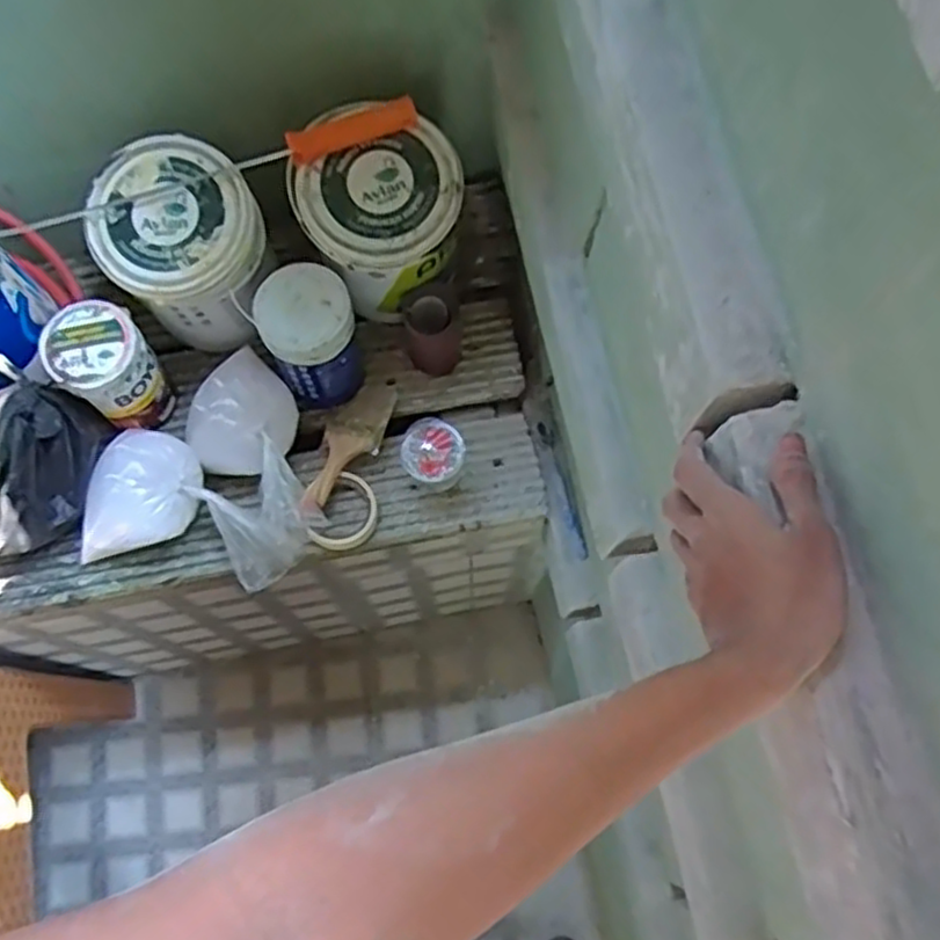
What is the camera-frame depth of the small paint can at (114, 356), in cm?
97.4
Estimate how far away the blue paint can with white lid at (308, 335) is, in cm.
97.9
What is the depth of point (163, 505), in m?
0.915
